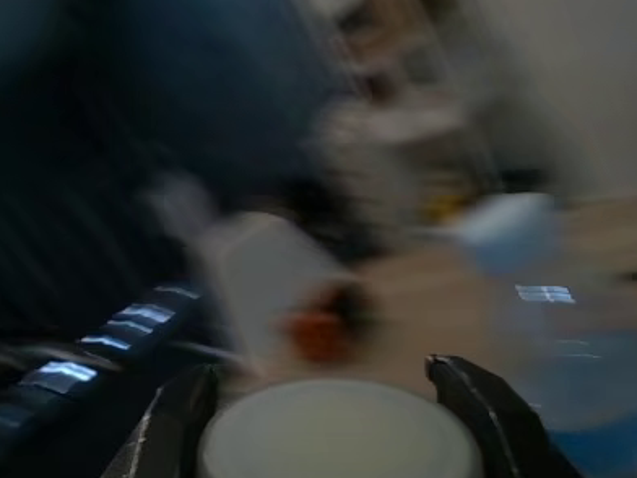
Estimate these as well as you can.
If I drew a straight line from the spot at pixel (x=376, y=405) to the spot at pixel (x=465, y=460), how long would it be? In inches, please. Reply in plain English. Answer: The distance separating the spot at pixel (x=376, y=405) and the spot at pixel (x=465, y=460) is roughly 0.5 inches.
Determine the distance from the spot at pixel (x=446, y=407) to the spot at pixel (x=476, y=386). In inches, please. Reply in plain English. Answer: The segment joining the spot at pixel (x=446, y=407) and the spot at pixel (x=476, y=386) has a length of 0.2 inches.
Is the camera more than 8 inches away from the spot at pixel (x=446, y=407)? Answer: Nope.
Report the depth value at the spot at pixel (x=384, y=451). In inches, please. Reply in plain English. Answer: The spot at pixel (x=384, y=451) lies at roughly 3.1 inches from the camera.
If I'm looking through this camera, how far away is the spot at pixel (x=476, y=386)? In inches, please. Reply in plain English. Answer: The z-distance from the camera to the spot at pixel (x=476, y=386) is 3.8 inches.
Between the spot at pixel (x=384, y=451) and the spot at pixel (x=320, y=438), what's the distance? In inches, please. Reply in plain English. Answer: The estimated distance from the spot at pixel (x=320, y=438) to the spot at pixel (x=384, y=451) is 0.3 inches.
